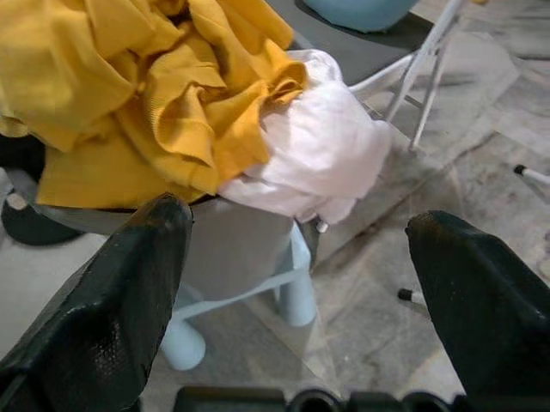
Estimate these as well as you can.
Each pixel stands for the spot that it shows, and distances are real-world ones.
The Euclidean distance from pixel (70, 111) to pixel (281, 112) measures 162 mm.
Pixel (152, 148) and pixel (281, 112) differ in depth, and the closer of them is pixel (152, 148).
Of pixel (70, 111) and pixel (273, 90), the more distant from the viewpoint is pixel (273, 90).
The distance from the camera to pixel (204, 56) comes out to 276 mm.
